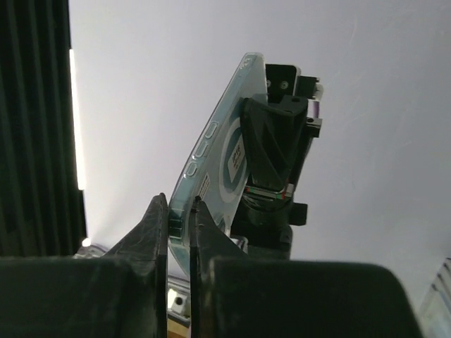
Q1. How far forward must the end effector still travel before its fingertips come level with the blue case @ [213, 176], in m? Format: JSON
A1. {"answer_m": 0.021}

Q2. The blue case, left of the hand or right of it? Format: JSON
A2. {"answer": "right"}

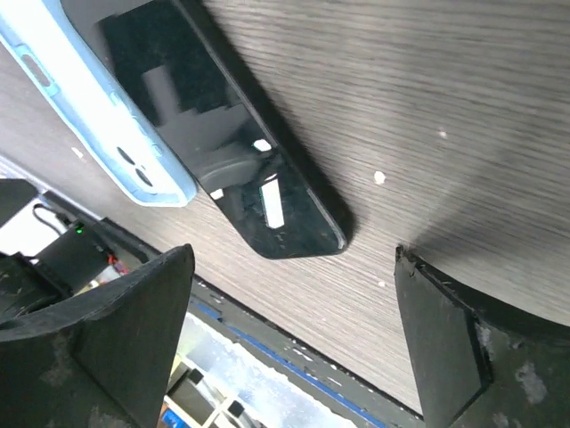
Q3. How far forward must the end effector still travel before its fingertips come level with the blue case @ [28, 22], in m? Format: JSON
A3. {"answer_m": 0.119}

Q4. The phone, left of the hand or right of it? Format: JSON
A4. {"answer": "left"}

